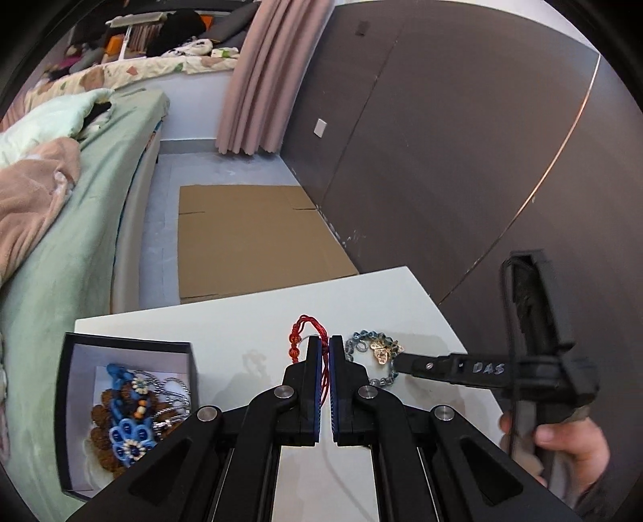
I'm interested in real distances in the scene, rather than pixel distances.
How distant is the spot at (242, 243) from the spot at (197, 334)? -> 77.3 centimetres
I'm trying to tell which is farther from the camera, the spot at (459, 87) or the spot at (242, 243). -> The spot at (242, 243)
I need to know if the spot at (140, 244) is closer than 40 centimetres to the camera. Answer yes or no. -> No
Could you work out the distance between the spot at (164, 314) and the spot at (140, 244)? -> 60.0 centimetres
Compute the norm of the vector from the spot at (326, 188) to the spot at (475, 133). -> 77.3 centimetres
